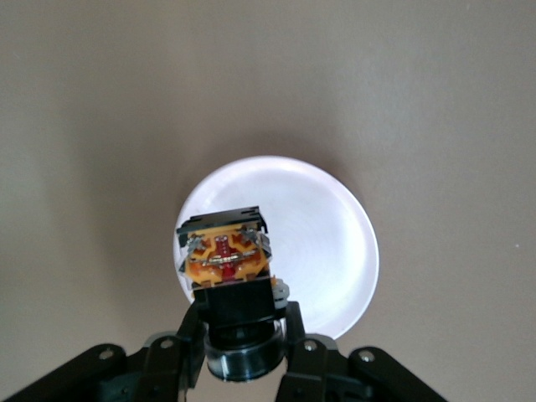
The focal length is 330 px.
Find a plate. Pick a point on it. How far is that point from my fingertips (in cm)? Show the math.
Where the fingertips would meet: at (248, 320), depth ≈ 16.4 cm
Plate: at (321, 232), depth ≈ 28.5 cm
Forward = object depth - fingertip depth = 28.5 - 16.4 = 12.1 cm
Right of the fingertips ≈ 5.6 cm
Down from the fingertips ≈ -3.3 cm
Total distance = √(forward² + right² + down²) = √(12.1² + 5.6² + (-3.3)²) = 13.7 cm
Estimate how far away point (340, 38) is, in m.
0.260
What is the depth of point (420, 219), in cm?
27.5
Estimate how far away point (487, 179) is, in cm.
26.0
